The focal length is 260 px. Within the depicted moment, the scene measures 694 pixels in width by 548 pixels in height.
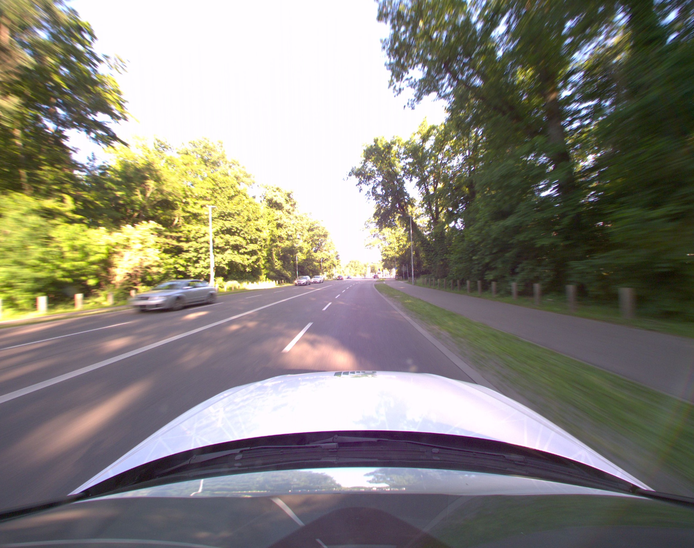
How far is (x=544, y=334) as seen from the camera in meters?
5.92

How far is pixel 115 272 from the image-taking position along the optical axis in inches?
724

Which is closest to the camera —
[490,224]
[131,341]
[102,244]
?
[131,341]

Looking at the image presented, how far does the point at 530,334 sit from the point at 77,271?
23.4 metres

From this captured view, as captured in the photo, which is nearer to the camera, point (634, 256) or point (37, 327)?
point (634, 256)

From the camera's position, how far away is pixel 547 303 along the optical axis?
32.9 feet

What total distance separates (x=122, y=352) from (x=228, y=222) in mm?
24502

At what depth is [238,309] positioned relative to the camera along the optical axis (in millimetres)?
11557

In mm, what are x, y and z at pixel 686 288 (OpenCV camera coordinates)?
(8242, 385, 6405)

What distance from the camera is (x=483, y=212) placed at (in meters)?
12.5

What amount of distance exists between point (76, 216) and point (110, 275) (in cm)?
431

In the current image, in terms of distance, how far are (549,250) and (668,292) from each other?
5.06 metres

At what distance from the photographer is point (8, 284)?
12.0 metres

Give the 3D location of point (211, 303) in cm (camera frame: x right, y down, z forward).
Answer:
(-761, 168, 1407)

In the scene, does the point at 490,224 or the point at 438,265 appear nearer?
the point at 490,224

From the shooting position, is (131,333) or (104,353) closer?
(104,353)

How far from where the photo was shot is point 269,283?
45.8 meters

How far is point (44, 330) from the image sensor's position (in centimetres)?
755

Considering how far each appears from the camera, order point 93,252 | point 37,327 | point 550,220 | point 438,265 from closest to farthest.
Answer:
point 37,327
point 550,220
point 93,252
point 438,265

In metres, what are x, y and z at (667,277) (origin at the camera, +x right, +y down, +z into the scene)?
(9.06, 0.15, 7.45)

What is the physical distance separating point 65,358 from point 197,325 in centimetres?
317

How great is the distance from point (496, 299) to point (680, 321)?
6.66 m

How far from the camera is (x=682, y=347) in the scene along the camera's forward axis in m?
4.63
